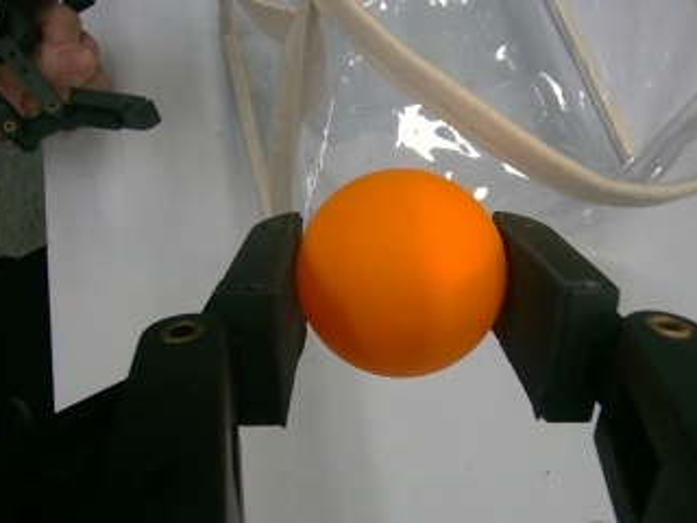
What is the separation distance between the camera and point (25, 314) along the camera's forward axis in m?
0.43

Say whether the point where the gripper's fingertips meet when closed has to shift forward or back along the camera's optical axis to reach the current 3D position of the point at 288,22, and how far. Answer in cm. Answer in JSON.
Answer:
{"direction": "forward", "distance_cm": 5.3}

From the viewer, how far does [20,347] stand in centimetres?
42.3

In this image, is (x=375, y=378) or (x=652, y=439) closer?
(x=652, y=439)

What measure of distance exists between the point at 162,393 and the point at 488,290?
0.06m

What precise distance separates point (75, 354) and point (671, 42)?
460mm

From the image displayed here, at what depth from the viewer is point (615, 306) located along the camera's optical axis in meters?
0.07

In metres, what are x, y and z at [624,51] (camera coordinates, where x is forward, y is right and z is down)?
(0.326, 0.195, -0.149)

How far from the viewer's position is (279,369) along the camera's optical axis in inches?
3.14

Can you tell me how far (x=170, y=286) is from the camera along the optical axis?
31.9 centimetres

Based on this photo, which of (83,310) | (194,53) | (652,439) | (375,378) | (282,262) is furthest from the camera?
(194,53)

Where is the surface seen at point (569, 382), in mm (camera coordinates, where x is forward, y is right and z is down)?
(79, 38, 21)

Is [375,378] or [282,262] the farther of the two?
[375,378]

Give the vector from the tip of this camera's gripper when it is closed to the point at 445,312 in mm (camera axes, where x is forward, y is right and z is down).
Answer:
(-25, 6, 3)

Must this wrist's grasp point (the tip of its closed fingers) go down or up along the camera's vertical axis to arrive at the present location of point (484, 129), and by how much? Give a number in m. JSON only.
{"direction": "up", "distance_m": 0.037}

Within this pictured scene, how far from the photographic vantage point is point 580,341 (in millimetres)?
76

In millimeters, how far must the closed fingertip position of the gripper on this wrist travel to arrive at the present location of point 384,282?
26

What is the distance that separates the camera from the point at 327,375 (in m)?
0.30

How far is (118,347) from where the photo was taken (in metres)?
0.31

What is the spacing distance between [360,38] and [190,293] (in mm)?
241

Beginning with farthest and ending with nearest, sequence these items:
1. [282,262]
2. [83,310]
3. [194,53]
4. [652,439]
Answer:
[194,53] > [83,310] > [282,262] > [652,439]

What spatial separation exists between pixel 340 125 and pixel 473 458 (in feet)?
0.78

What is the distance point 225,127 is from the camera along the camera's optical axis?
34.4 centimetres

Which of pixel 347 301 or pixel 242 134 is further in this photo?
pixel 242 134

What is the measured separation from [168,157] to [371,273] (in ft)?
0.97

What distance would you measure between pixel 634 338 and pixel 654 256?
278 millimetres

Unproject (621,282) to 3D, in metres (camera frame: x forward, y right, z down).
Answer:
(0.296, 0.175, 0.013)
